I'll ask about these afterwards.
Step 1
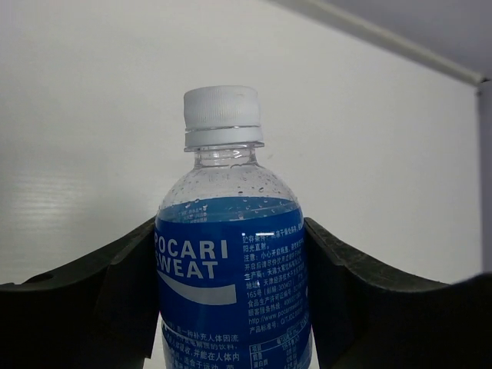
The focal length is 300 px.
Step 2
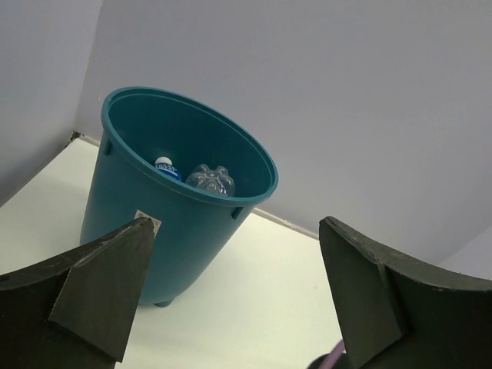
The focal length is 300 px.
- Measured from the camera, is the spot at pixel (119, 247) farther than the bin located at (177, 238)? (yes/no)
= No.
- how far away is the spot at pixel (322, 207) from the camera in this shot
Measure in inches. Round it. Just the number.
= 35
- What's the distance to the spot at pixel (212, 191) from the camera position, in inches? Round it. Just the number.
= 14
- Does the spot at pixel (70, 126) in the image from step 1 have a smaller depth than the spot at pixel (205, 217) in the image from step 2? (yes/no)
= Yes.
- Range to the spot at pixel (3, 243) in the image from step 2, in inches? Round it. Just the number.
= 17
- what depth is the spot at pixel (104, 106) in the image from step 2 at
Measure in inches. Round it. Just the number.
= 13
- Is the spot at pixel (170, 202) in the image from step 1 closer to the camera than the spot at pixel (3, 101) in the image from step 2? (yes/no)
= Yes.
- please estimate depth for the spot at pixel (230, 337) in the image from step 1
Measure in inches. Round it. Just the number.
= 4
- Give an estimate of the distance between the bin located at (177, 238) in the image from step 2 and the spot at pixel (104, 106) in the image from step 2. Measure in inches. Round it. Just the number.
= 7
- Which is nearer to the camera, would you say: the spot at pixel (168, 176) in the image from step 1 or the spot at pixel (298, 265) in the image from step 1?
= spot at pixel (298, 265) in the image from step 1
